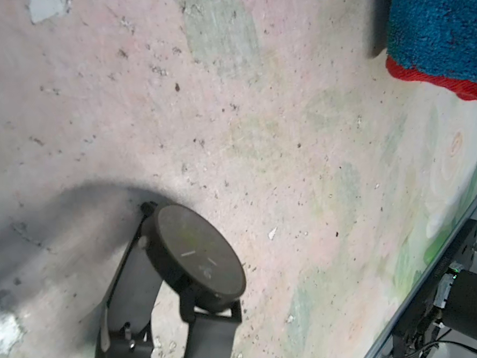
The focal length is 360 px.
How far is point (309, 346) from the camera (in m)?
0.242
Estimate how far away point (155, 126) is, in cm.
12.8
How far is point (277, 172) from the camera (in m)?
0.178
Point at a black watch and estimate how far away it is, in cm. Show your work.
Pixel: (179, 251)
Endpoints: (103, 307), (234, 333)
Size in the image = √((234 − 103)² + (333 − 307)²) = 134 px
Actual size ≈ 4.4 cm
Distance = focal length × actual size ÷ size in the image = 360 × 4.4 ÷ 134 = 11.8 cm
